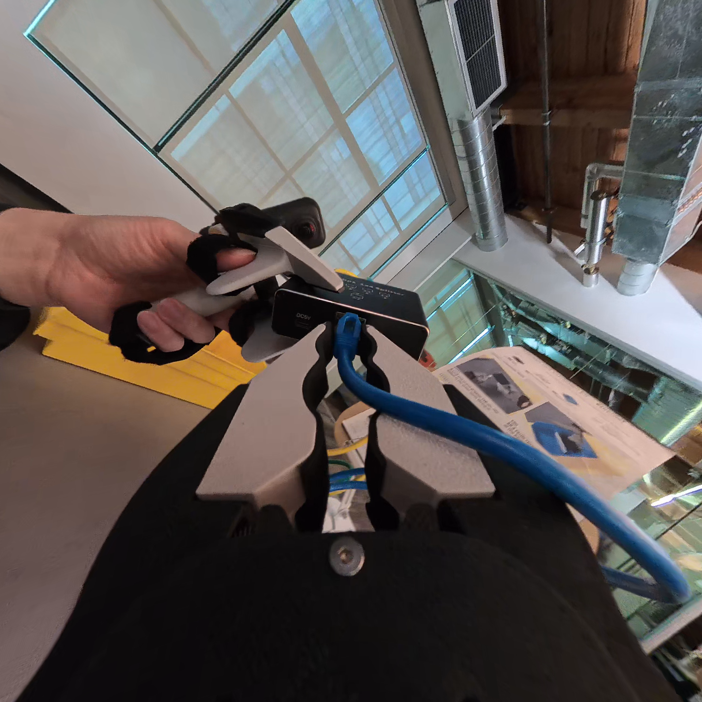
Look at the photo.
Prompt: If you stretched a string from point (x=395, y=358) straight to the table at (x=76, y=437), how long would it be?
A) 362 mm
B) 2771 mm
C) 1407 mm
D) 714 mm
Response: A

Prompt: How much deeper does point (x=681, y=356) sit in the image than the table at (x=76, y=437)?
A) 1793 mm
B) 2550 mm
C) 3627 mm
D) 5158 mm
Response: A

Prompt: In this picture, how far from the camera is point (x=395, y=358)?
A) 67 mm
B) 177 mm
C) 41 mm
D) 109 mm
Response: D

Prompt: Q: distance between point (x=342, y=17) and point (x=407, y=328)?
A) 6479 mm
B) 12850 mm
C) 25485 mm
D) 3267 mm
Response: D

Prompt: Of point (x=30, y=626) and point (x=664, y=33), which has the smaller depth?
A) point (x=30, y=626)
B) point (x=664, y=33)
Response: A

